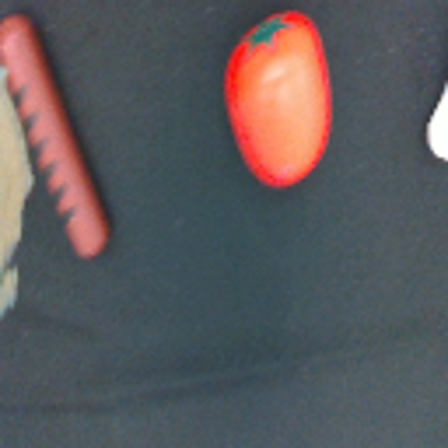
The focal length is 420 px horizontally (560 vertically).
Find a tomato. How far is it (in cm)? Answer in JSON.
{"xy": [278, 99], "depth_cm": 20.2}
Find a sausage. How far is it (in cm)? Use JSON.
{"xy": [54, 138], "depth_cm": 23.9}
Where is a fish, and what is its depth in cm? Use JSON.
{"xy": [439, 127], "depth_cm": 25.3}
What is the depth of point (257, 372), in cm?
31.9
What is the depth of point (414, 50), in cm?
24.2
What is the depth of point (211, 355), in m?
0.313
